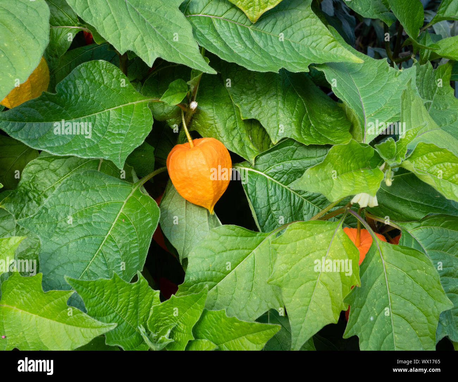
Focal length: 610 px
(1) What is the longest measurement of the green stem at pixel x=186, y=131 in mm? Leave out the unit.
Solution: 27
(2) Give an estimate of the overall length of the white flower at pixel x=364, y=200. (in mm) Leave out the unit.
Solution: 17
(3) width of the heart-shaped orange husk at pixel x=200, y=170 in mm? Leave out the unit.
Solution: 43
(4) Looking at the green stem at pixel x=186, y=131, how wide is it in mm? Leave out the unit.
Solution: 2
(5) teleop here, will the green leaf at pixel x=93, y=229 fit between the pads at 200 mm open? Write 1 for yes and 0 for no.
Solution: 1
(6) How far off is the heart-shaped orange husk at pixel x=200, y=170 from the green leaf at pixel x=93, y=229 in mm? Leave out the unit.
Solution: 83
